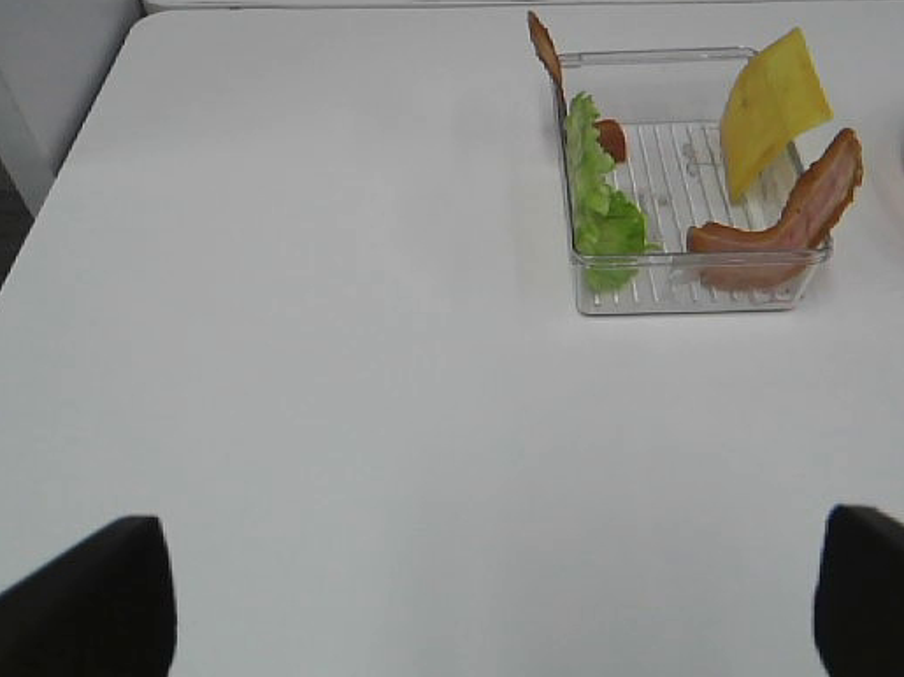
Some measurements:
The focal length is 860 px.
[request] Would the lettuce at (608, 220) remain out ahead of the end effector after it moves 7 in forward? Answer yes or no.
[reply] yes
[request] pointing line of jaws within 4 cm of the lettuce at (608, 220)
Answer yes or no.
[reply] no
